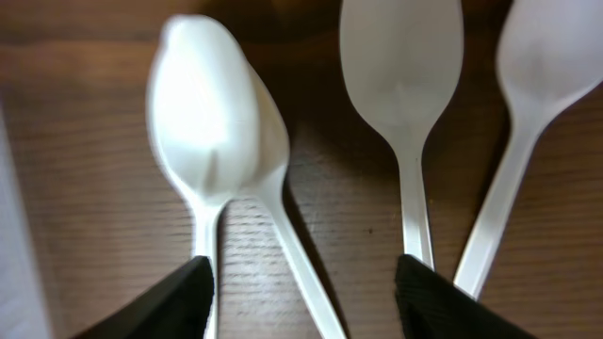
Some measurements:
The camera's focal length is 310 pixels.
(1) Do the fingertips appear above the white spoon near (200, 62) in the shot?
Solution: No.
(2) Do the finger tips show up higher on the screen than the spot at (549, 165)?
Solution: No.
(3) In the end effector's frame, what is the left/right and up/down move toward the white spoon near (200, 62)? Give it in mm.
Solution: 31 millimetres left / 62 millimetres up.
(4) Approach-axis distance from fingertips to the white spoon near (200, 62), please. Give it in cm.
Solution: 2.7 centimetres.
